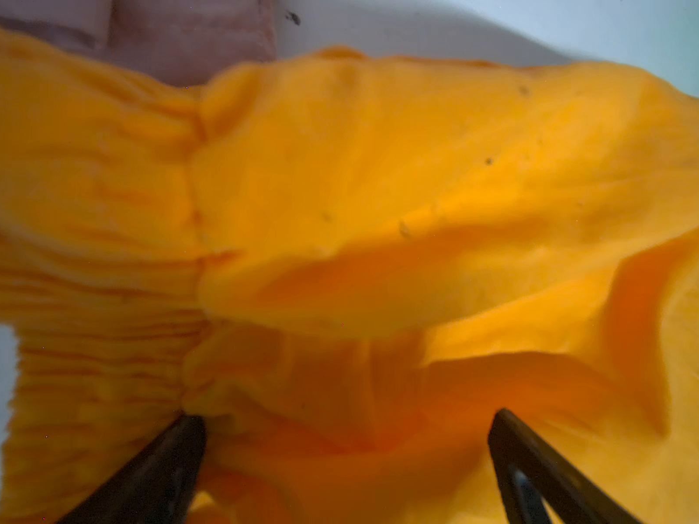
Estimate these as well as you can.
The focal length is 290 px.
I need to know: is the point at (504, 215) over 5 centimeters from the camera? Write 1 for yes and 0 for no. 1
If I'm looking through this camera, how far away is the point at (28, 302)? 7.1 centimeters
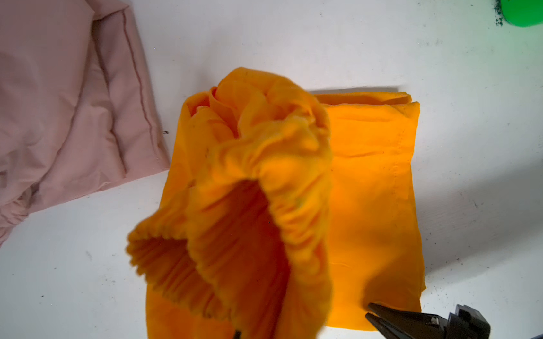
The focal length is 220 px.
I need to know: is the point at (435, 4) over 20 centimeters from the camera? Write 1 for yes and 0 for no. 1
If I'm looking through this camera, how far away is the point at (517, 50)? 32.0 centimeters
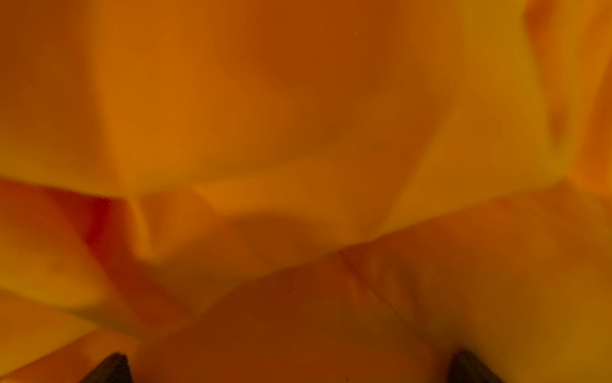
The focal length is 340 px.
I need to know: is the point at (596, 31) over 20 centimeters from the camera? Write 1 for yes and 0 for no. 0
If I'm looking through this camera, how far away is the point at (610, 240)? 10.9 centimeters
